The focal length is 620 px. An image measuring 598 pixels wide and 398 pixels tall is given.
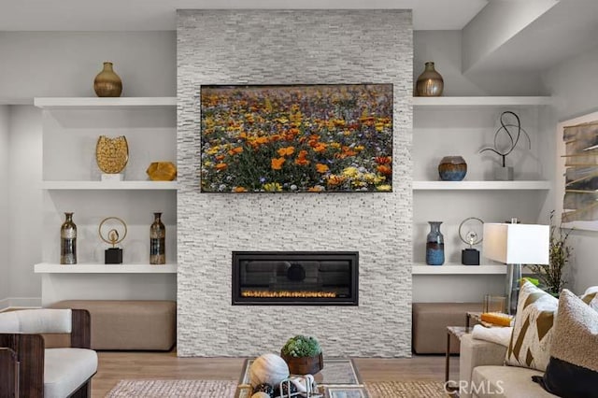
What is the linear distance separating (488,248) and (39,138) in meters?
5.35

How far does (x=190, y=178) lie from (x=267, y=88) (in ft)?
3.20

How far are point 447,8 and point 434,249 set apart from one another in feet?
6.52

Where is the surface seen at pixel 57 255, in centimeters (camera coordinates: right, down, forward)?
(-219, 51, 558)

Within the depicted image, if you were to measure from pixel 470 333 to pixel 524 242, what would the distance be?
678mm

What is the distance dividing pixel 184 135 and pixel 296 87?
100cm

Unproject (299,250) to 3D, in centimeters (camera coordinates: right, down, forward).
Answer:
(0, 42, 504)

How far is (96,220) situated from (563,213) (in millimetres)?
4004

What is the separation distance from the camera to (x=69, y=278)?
5590 mm

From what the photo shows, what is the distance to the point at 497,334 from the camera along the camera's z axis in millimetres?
3301

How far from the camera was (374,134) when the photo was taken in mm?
4953

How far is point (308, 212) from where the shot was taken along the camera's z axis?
5.02 metres

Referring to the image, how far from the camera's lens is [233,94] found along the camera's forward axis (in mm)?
4984

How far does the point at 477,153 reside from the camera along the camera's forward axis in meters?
5.54

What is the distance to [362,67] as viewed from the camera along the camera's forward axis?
5020 mm

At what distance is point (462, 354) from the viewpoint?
3.42 meters

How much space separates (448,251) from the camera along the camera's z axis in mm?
5543

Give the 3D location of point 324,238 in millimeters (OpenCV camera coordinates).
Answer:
(210, 325, 5035)
